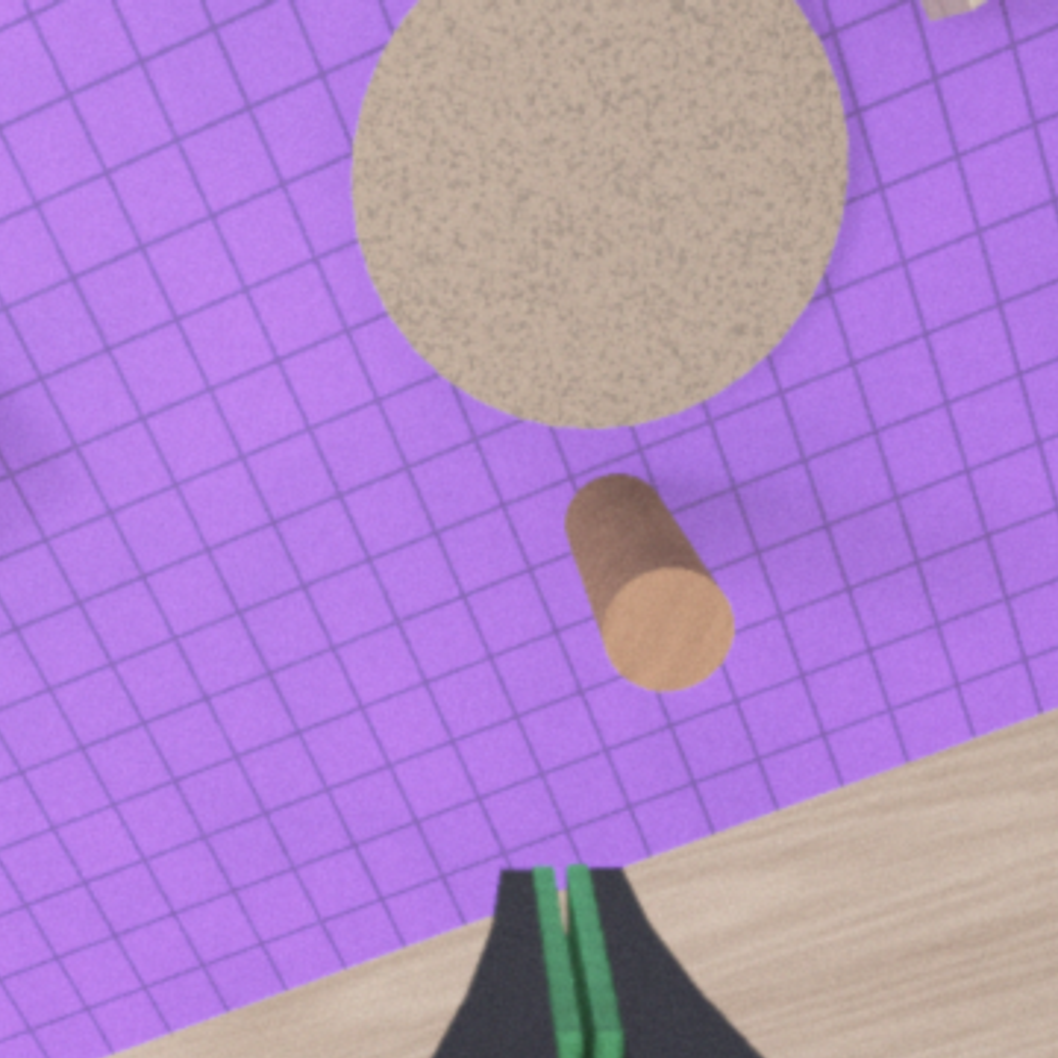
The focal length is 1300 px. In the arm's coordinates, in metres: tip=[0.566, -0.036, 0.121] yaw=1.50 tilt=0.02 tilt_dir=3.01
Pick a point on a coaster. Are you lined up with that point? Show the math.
Coaster: at (598, 195)
Where the gripper would land: (489, 495)
Offset right in the image ≈ 0.021 m
Offset up in the image ≈ 0.061 m
Image right, in the arm's axes = (cos(yaw), sin(yaw)) = (cos(1.50), sin(1.50)) = (0.071, 0.997)
Image up, in the arm's axes = (-sin(yaw), cos(yaw)) = (-0.997, 0.071)
Move = offset right × image right + offset up × image up = 0.021 × (0.071, 0.997) + 0.061 × (-0.997, 0.071) = (-0.059, 0.025) m
New position = tip + move = (0.566, -0.036) + (-0.059, 0.025) = (0.507, -0.011) m
Length of the move = √((-0.059)² + 0.025²) = 0.064 m
Lined up (within 0.02 m)? 0.064 ≥ 0.02, so no
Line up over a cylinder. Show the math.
Cylinder: at (648, 586)
Where the gripper would land: (489, 495)
Offset right in the image ≈ 0.023 m
Offset up in the image ≈ 0.002 m
Image right, in the arm's axes = (cos(yaw), sin(yaw)) = (cos(1.50), sin(1.50)) = (0.071, 0.997)
Image up, in the arm's axes = (-sin(yaw), cos(yaw)) = (-0.997, 0.071)
Move = offset right × image right + offset up × image up = 0.023 × (0.071, 0.997) + 0.002 × (-0.997, 0.071) = (0.000, 0.023) m
New position = tip + move = (0.566, -0.036) + (0.000, 0.023) = (0.566, -0.013) m
Length of the move = √(0.000² + 0.023²) = 0.023 m
Lined up before moving (within 0.02 m)? 0.023 ≥ 0.02, so no
